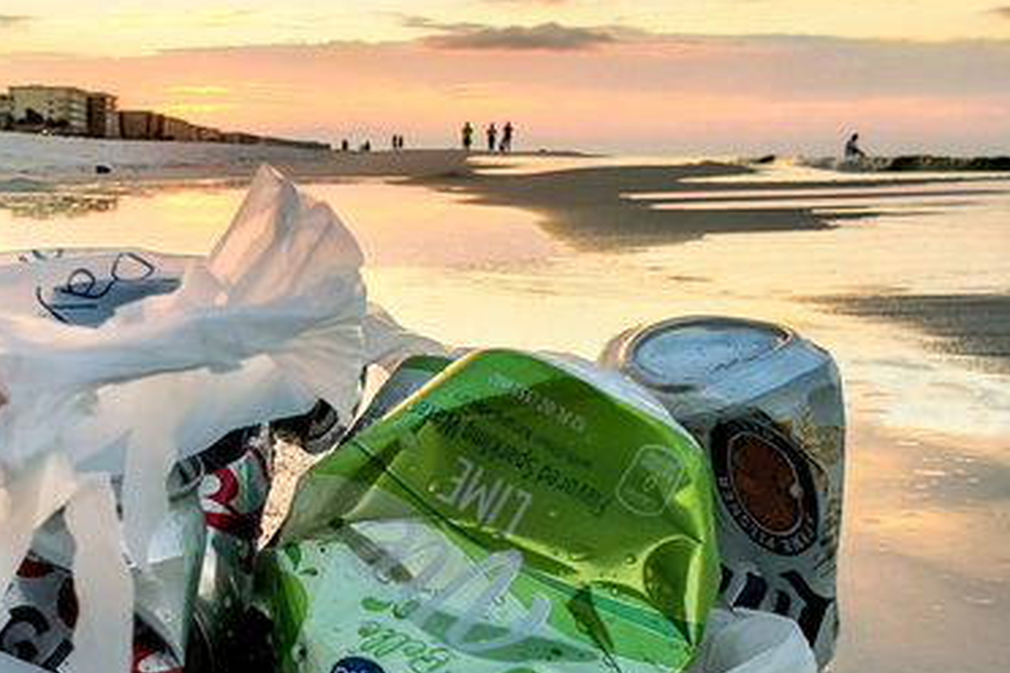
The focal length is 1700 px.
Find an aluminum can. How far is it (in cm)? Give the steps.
Location: (758, 454)
Endpoints: (704, 318), (829, 660)
Size in the image = sqrt((829 - 704)^2 + (660 - 318)^2) = 364 px
True size: about 10.5 cm
Distance = focal length * true size / size in the image = 1700 * 10.5 / 364 = 49.0 cm
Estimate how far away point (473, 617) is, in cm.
41.5
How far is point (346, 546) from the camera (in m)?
0.437
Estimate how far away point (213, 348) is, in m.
0.351
